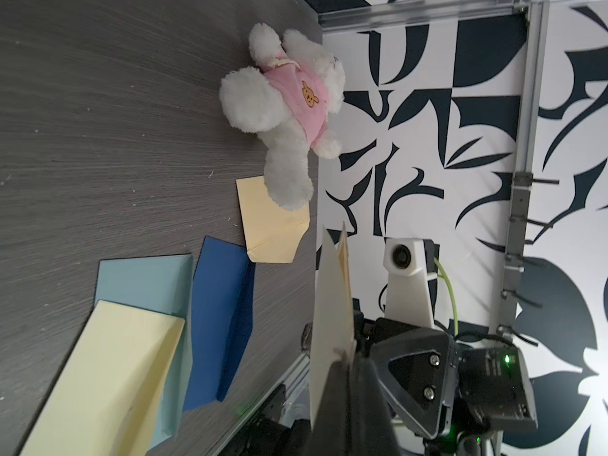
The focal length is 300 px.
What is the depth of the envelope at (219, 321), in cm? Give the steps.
Physical size ≈ 23.3 cm
Endpoints: (215, 400), (225, 241)
Size in pixels = √((225 − 215)² + (400 − 241)²) = 159 px
Depth = focal length × physical size / size in pixels = 300 × 23.3 / 159 = 44.0 cm
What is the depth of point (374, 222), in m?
0.77
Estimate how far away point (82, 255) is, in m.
0.28
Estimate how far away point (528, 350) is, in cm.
66.7
